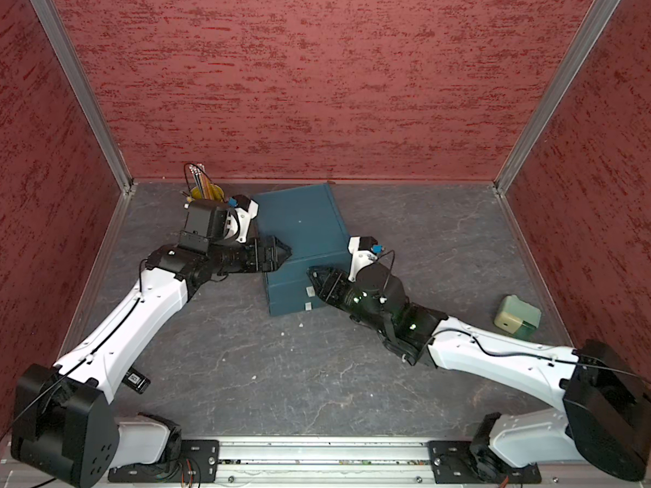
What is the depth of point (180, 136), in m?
1.140
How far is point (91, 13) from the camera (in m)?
0.876
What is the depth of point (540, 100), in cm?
103.5
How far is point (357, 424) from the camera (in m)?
0.802
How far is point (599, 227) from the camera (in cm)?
87.6
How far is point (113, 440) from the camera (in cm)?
45.2
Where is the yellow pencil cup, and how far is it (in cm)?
(212, 192), 106.7 cm
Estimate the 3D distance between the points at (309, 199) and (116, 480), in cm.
66.4
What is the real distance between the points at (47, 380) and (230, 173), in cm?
89.5
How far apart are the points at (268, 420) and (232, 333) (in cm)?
20.8
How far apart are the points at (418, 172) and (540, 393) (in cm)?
86.3
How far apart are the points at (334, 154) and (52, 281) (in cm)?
80.7
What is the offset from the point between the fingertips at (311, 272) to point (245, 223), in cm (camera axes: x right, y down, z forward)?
-12.5, -10.0, -6.9
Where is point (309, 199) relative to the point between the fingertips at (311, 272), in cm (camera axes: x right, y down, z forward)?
0.0, -15.4, 9.1
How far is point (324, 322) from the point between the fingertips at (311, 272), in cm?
19.4
